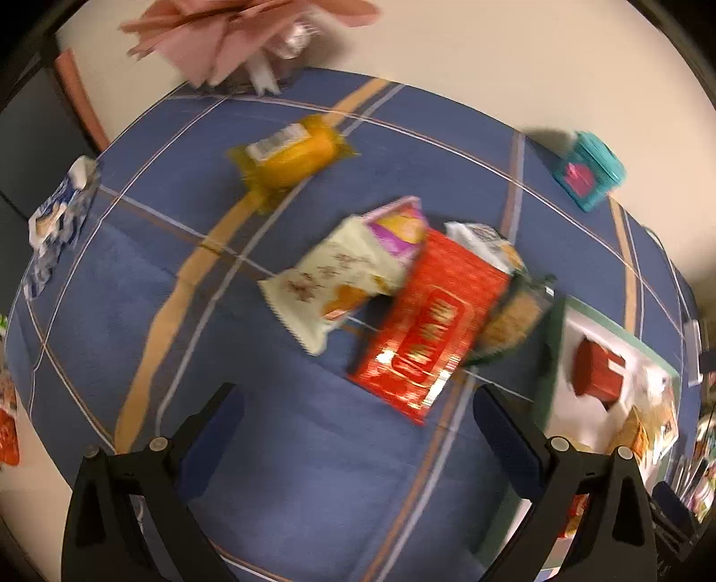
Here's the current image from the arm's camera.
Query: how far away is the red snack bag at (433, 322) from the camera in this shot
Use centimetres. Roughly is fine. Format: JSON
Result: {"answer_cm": 16}
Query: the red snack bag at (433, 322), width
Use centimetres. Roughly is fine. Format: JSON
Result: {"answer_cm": 5}
